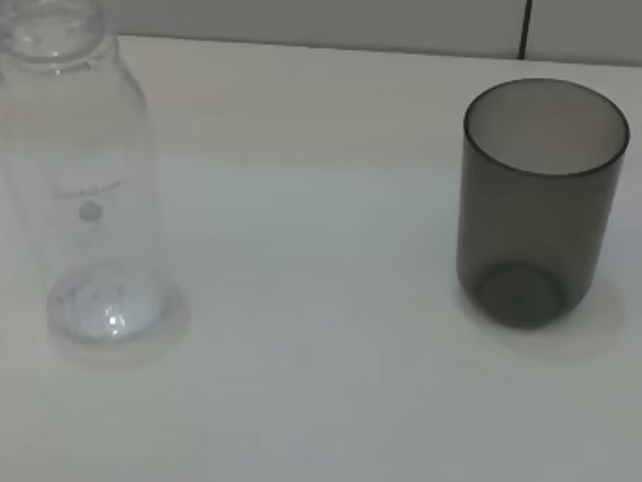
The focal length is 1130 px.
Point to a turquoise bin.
No turquoise bin in this image.

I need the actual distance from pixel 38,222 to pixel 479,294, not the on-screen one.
Roughly 8.0 inches.

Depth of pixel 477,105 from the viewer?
Roughly 20.2 inches.

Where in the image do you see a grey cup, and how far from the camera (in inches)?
540,200, 18.9 inches

